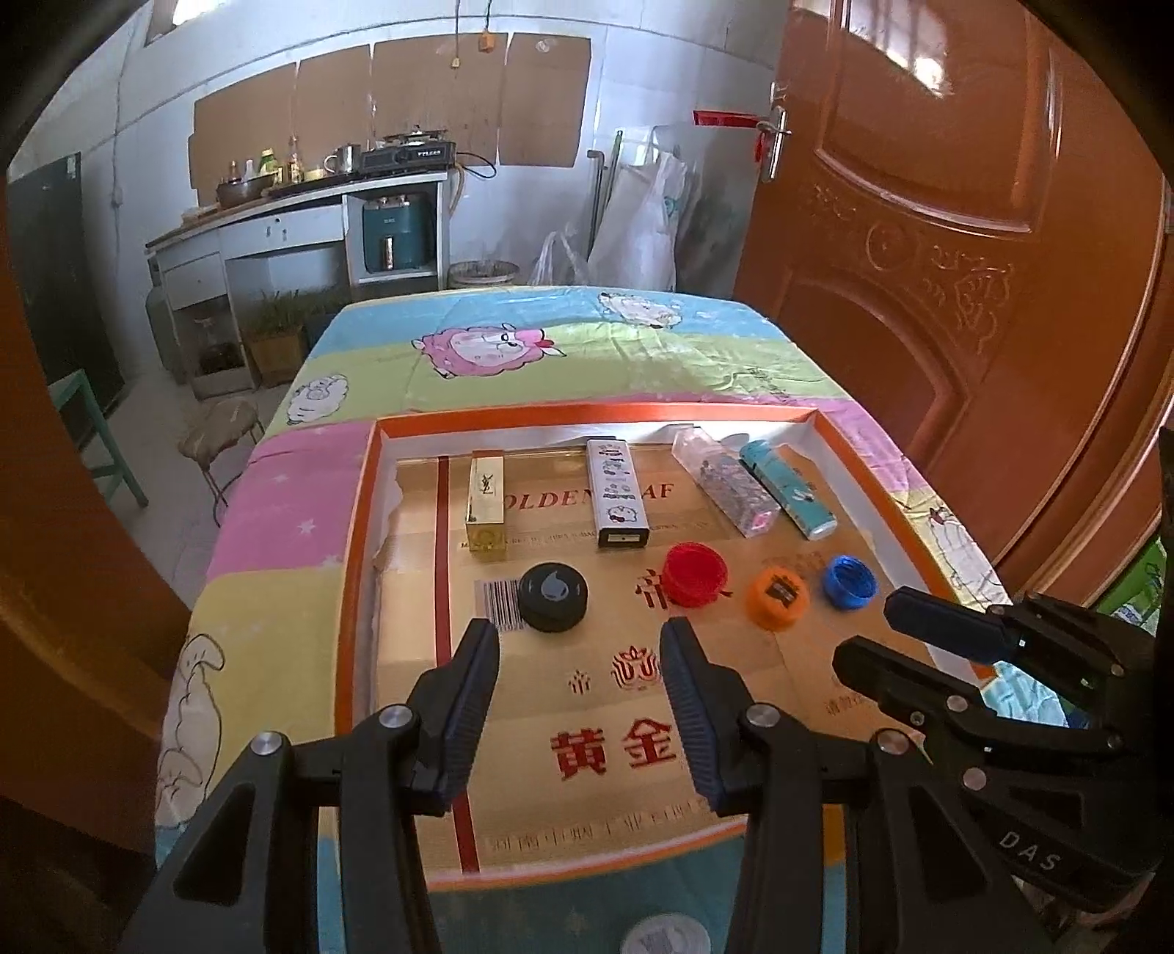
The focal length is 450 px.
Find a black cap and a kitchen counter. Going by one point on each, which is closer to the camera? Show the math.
Black cap: pixel (555, 596), depth ≈ 18.4 cm
Kitchen counter: pixel (294, 206), depth ≈ 99.0 cm
Comparison: 18.4 < 99.0
Answer: black cap
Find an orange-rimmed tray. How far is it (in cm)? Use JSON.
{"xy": [367, 514], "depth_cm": 20.1}
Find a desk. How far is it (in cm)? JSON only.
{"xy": [514, 353], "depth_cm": 36.9}
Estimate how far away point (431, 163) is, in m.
1.032
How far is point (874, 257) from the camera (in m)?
0.537
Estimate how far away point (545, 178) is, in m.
1.514
